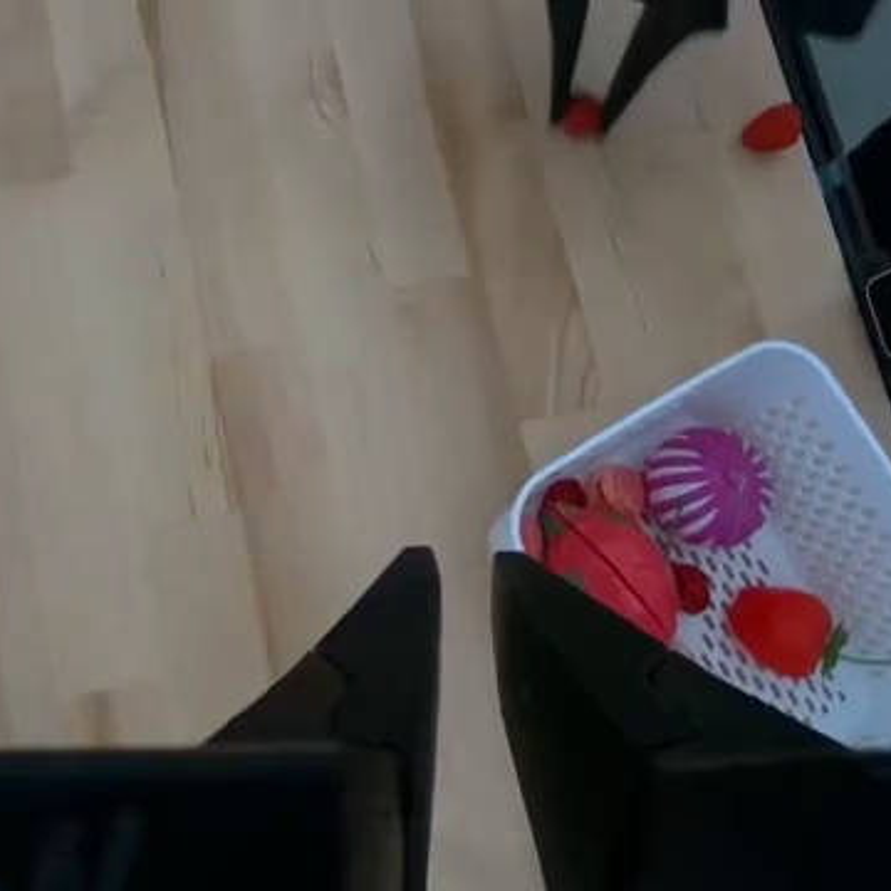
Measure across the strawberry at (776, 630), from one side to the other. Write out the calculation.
Physical span ~ 3.7 cm
Edge pixels: (764, 668), (790, 590)
Span in the image = sqrt((790 - 764)**2 + (668 - 590)**2) = 82 px
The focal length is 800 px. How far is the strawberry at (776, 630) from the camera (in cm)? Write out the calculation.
Distance = focal length * physical span / span in the image = 800 * 3.7 / 82 = 36.1 cm
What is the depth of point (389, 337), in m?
0.39
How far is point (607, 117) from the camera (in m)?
0.40
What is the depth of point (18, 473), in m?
0.36
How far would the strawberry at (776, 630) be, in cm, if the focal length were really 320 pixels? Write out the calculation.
Distance = focal length * physical span / span in the image = 320 * 3.7 / 82 = 14.4 cm
